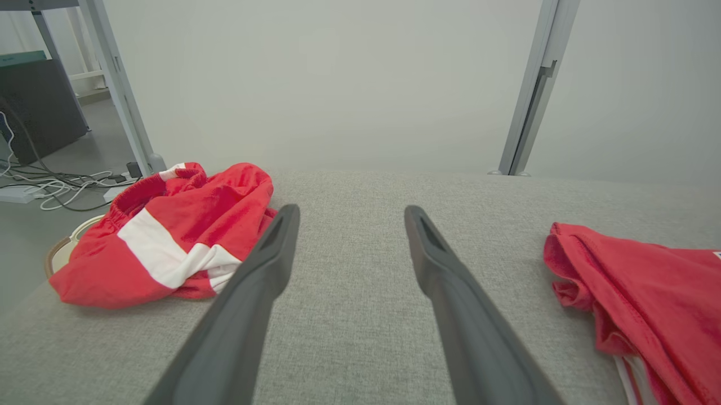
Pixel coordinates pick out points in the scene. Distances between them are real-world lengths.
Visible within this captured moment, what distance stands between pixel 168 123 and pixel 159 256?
27.26 inches

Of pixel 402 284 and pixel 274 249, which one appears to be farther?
pixel 402 284

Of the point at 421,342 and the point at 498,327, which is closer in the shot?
the point at 498,327

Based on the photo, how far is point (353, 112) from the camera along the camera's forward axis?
67.6 centimetres

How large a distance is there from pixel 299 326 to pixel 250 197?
0.124m

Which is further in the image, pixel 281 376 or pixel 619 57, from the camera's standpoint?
pixel 619 57

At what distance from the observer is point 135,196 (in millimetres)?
331

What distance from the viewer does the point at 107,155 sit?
140.8 cm

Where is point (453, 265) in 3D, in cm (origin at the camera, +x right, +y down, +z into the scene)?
(2.5, 1.9, 7.6)

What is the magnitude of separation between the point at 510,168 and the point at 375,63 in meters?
0.427

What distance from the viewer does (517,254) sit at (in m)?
0.249

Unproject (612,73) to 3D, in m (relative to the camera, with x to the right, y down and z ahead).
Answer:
(0.528, -0.257, 0.563)

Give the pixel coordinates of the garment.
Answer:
(648, 292)

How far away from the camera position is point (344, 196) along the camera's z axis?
35.0 centimetres

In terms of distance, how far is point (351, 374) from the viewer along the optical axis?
0.551 feet

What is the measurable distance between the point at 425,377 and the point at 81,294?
243mm

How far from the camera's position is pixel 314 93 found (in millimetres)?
663

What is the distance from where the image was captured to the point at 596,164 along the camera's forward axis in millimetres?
666
